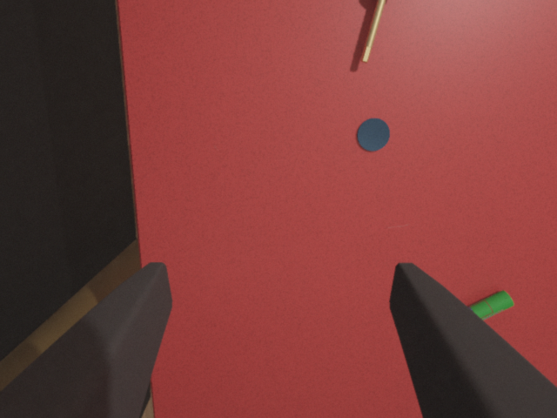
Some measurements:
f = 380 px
Input: Quick one: the battery near (x=493, y=305) or point (x=9, y=347), which is farther out from the camera?
Output: Point (x=9, y=347)
Input: Point (x=465, y=245) or point (x=11, y=337), which one's closer?
Output: Point (x=465, y=245)
Input: Depth to the coin near (x=373, y=134), please. In centimetres, please.
Output: 29.2 cm
Input: Checking: how far is point (x=397, y=201) from my camera right now, in centimetres?
Output: 30.7 cm
Input: Along the viewing direction, how far away is point (x=112, y=75), in centimetres?
Output: 81.2 cm
Input: Quick one: depth of point (x=506, y=275), in centimetres?
Output: 32.3 cm
